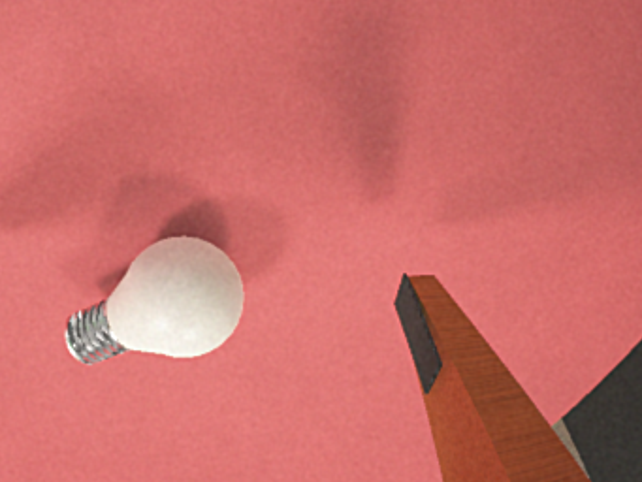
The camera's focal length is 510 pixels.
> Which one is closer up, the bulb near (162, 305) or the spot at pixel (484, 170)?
The bulb near (162, 305)
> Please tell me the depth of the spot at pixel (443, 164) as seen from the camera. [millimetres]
Around 117 mm
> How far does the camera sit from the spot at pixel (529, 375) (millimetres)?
Around 191 mm
